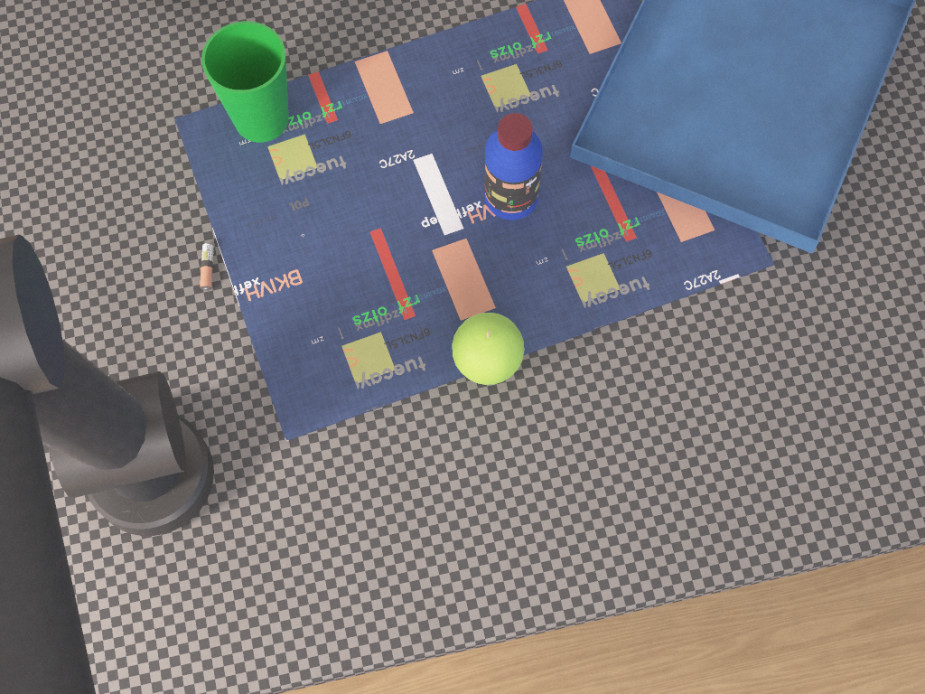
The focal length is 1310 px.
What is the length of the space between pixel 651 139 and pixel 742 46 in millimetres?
142

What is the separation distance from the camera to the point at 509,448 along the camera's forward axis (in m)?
1.16

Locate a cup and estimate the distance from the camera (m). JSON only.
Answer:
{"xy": [249, 68], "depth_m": 1.246}

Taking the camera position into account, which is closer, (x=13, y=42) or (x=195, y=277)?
(x=195, y=277)

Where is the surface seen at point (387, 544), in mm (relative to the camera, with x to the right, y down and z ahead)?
(-65, 170, 1131)

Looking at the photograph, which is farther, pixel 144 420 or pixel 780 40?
pixel 780 40

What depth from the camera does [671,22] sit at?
131.2cm

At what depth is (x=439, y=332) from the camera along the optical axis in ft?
3.93

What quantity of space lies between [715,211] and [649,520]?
304 mm

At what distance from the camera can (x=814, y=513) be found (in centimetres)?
113.7

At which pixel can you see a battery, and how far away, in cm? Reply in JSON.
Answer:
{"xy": [207, 267], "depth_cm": 121.4}

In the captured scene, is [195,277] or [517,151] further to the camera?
[195,277]

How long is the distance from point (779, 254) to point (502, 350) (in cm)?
29.2

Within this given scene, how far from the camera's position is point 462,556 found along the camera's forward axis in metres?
1.13

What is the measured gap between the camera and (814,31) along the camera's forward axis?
4.286 ft

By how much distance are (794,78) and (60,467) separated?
2.565 feet

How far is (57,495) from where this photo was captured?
3.768ft

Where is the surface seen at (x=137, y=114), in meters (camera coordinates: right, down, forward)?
(-0.319, -0.228, 1.285)

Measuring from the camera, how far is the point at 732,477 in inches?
45.24
